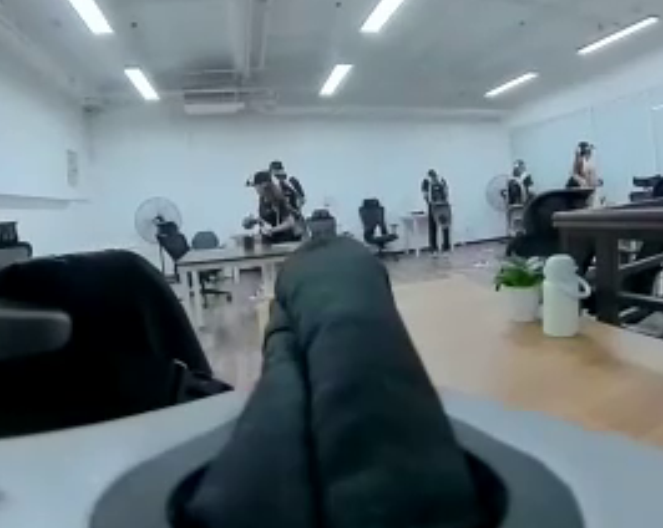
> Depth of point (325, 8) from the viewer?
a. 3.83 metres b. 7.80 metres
a
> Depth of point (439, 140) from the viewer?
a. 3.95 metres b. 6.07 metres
b
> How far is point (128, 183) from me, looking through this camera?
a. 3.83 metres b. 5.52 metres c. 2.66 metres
b
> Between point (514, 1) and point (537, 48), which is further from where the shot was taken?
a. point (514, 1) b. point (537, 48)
b
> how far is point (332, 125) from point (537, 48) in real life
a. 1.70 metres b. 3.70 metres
b
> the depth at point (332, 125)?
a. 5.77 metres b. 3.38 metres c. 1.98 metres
a
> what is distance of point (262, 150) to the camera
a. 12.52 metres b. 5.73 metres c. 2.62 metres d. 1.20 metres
b
